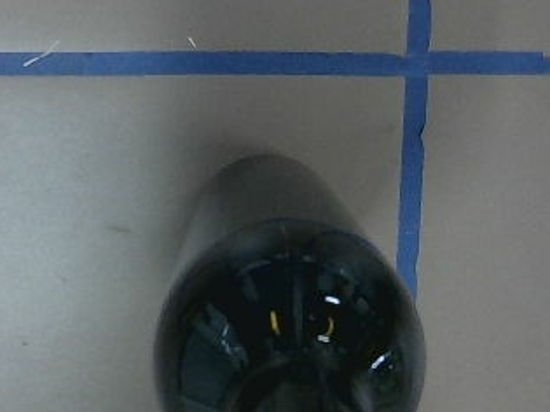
How far off is pixel (11, 168) from whoever took this picture? A rough figure will do.
Answer: I'd say 0.35 m.
At what distance from the camera does pixel (39, 267) appear? A rough figure will do.
Answer: About 0.36 m from the camera.
How big is the depth gap between pixel (315, 44) and pixel (341, 376)? A rough figure will do.
Answer: Looks like 0.16 m.
How far is pixel (192, 370) from where the picture was taken? A rough figure will do.
Answer: 0.20 m.
what is distance of pixel (217, 234) to the camera
A rough figure will do.
Answer: About 0.24 m from the camera.
Length of the straight line joining pixel (39, 267) and pixel (217, 234)? A rough figure will do.
Answer: Around 0.16 m.
